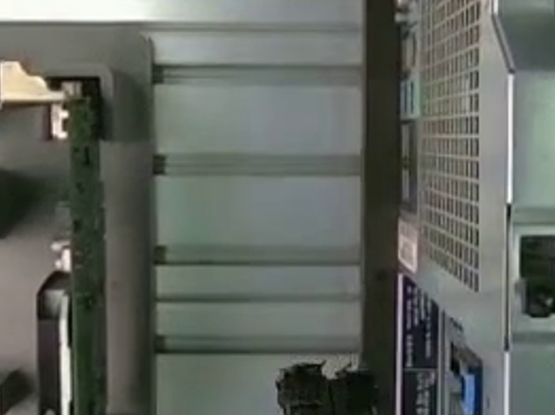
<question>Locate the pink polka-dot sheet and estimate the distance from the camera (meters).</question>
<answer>no pink polka-dot sheet in view</answer>
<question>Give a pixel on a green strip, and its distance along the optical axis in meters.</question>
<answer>[87, 278], 0.304 m</answer>
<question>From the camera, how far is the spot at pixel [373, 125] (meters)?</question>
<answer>0.348 m</answer>
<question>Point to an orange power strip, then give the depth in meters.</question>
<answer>orange power strip not found</answer>
